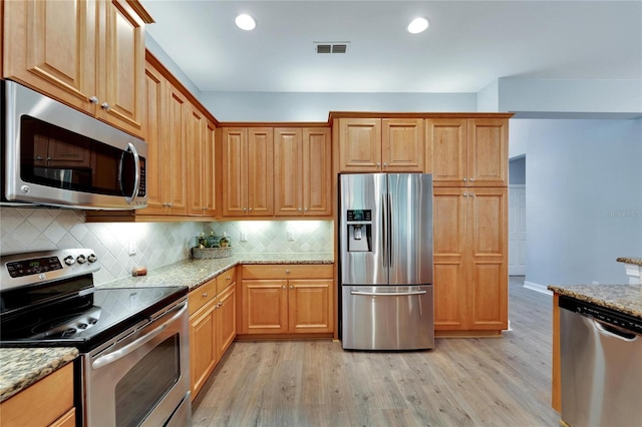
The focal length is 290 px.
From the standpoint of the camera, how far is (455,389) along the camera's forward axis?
229cm

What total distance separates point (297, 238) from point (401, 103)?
2.19 metres

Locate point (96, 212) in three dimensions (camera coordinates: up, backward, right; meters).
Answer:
(0.00, -1.79, -1.39)

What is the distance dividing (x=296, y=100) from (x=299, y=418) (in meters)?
3.31

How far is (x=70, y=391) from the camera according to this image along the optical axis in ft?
3.23

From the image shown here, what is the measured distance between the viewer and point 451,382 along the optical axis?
93.9 inches

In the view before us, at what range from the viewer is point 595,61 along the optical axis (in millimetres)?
3076

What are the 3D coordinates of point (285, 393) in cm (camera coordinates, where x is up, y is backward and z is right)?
(-140, -224, -28)

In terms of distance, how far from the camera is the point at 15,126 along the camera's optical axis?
3.20ft

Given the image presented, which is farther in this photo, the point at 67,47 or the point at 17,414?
the point at 67,47

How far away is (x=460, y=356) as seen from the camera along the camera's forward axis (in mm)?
2818

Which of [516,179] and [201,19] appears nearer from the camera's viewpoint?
[201,19]

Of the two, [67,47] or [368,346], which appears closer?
[67,47]

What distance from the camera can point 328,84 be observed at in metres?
3.48

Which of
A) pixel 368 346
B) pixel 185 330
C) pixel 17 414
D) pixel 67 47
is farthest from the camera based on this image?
pixel 368 346

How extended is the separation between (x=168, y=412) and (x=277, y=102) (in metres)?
3.27

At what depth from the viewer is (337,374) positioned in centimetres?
251

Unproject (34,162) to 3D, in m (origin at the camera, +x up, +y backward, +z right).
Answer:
(0.18, -1.04, -1.03)

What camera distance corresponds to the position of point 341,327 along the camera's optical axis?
3.09m

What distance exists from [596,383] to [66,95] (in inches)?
115

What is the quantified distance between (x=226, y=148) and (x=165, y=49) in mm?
1079

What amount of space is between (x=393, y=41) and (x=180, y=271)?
280cm

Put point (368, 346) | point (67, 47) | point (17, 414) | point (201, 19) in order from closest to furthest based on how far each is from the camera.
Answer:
point (17, 414) < point (67, 47) < point (201, 19) < point (368, 346)
